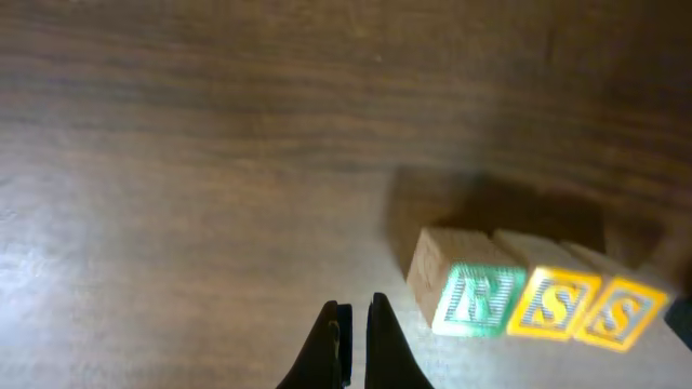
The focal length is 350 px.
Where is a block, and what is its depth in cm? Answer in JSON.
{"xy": [467, 279], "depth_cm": 12.3}
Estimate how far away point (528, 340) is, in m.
0.183
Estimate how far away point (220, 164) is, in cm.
12.9
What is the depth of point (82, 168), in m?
0.123
